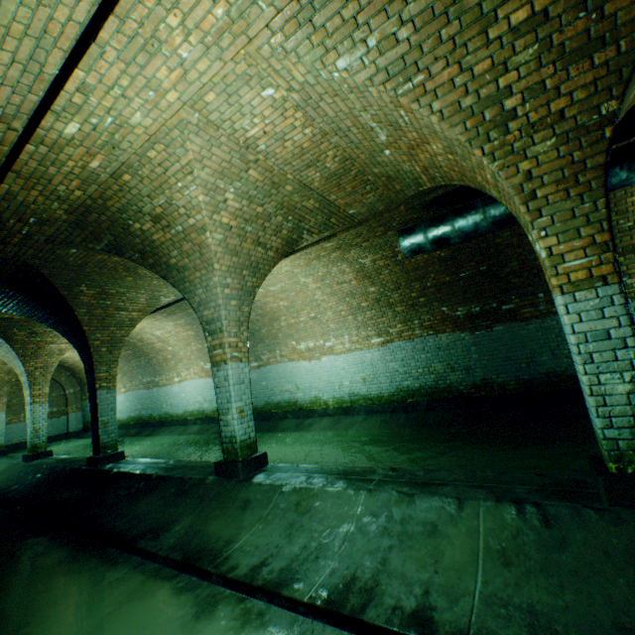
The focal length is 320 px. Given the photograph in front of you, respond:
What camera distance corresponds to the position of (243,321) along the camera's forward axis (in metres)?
5.77

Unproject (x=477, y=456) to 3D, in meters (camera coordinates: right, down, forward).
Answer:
(2.84, 2.47, 5.64)

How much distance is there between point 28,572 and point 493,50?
7.67 metres

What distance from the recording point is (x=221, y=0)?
2354mm

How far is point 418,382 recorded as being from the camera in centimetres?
855

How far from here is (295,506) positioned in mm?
3965

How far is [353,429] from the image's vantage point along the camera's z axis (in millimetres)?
8719

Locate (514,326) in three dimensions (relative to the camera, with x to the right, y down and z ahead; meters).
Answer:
(4.57, 0.22, 7.37)

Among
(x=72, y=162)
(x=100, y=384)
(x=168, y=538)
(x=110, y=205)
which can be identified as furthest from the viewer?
(x=100, y=384)

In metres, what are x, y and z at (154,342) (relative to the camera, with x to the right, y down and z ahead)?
(-7.42, 1.15, 14.44)

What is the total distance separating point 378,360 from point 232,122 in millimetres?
7115

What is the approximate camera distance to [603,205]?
275 cm

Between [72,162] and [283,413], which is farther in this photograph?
[283,413]

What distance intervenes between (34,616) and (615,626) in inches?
194

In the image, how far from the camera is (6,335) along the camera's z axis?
9867 millimetres

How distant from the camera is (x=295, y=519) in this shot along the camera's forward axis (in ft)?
12.4

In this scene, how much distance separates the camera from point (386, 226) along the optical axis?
6.88 metres

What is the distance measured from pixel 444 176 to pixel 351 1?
8.22 ft

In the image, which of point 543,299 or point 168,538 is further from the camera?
point 543,299

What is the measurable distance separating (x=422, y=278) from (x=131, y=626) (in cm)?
791

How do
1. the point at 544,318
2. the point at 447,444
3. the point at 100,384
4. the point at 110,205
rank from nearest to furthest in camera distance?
the point at 110,205 → the point at 447,444 → the point at 544,318 → the point at 100,384

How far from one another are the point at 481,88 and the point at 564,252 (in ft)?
5.40

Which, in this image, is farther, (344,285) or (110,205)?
(344,285)
